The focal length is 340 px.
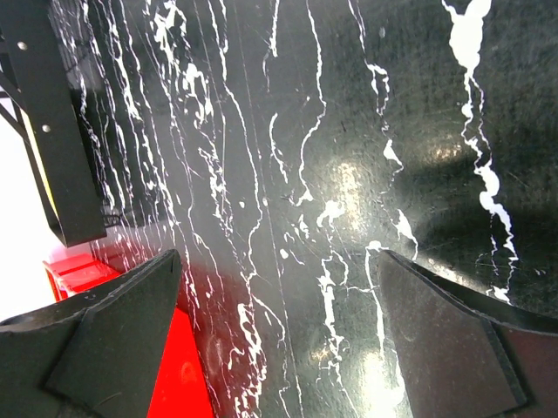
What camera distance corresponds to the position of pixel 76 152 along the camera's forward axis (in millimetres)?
433

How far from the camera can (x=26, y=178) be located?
2.153ft

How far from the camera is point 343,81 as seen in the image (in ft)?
0.516

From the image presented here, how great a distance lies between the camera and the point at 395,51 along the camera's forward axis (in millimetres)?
136

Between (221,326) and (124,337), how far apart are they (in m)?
0.240

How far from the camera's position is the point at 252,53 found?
19.6 centimetres

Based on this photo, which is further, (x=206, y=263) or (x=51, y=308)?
(x=206, y=263)

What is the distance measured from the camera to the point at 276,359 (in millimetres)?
265

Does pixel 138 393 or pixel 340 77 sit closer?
pixel 138 393

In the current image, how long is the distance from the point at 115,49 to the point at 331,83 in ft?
0.910

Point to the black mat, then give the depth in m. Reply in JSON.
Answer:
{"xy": [288, 131], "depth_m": 0.192}

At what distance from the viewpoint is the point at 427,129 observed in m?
0.135

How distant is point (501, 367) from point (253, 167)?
18.0cm

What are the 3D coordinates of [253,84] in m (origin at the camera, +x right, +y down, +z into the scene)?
(-0.017, -0.077, 0.203)

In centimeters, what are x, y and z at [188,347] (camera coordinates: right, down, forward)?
(-10.4, 15.1, 37.8)

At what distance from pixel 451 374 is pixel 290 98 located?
14.7 centimetres

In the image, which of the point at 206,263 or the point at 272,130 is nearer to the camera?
the point at 272,130

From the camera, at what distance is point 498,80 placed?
0.372ft
